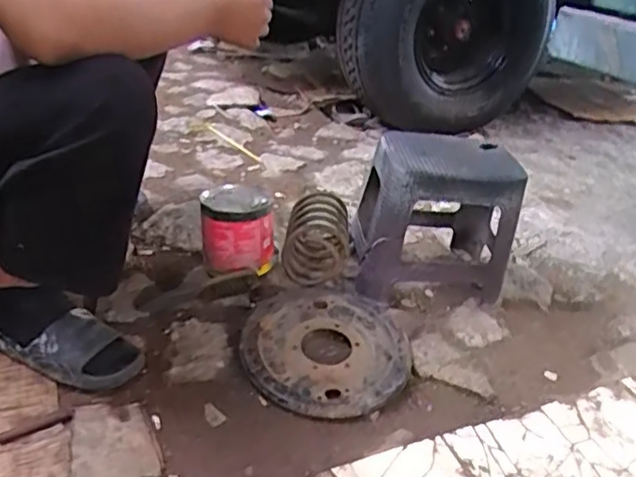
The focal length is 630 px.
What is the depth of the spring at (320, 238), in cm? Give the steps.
Opposite edges: (316, 191), (315, 284)
Physical span ≈ 20.5 cm
Apparent span = √((316 − 315)² + (284 − 191)²) = 93 px
Distance from the camera = focal length × physical span ÷ apparent span = 630 × 20.5 ÷ 93 = 138.9 cm
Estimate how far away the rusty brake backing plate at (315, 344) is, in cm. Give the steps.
Opposite edges: (238, 353), (411, 353)
Physical span ≈ 32.1 cm
Apparent span = 411 − 238 = 173 px
Distance from the camera = focal length × physical span ÷ apparent span = 630 × 32.1 ÷ 173 = 116.9 cm
